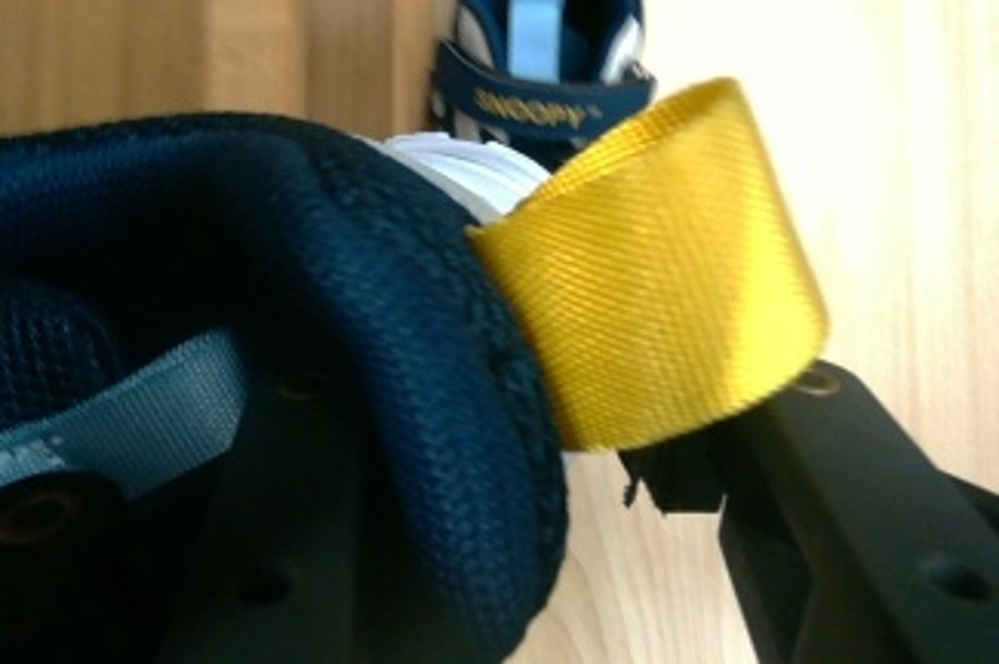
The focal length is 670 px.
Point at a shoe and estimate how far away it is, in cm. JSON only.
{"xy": [542, 81], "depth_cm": 29.2}
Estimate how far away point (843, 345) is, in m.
0.316
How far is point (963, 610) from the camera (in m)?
0.049
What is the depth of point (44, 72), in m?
0.361
